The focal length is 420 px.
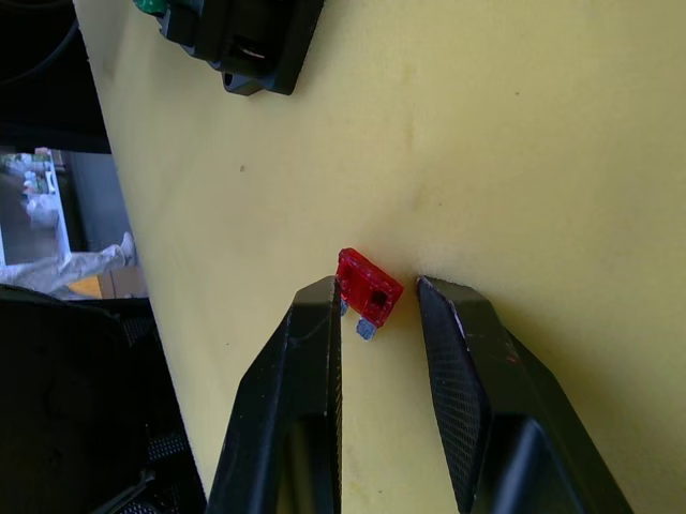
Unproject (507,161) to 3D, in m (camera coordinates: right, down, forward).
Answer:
(0.033, -0.019, 0.085)

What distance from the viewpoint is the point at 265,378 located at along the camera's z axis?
67 millimetres

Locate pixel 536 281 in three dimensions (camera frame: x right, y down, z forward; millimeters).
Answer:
(38, 5, 83)

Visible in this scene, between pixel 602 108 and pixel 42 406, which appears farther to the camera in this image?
pixel 42 406

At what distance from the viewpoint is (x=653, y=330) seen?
69mm

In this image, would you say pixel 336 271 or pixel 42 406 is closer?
pixel 336 271

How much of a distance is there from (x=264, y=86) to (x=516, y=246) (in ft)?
0.32

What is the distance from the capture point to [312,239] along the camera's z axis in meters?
0.14

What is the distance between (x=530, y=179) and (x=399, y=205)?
3.3 centimetres

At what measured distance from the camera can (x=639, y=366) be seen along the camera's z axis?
0.07 m

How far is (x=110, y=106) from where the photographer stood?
29.9 cm

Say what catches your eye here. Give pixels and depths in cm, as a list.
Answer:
- red fuse [369, 286]: 11.0 cm

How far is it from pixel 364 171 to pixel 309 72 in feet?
0.14

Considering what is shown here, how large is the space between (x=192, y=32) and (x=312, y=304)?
3.71 inches

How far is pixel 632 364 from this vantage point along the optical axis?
7.1cm

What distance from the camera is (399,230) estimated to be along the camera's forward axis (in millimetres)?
107

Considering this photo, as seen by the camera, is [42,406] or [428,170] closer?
[428,170]

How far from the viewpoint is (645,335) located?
2.75 inches
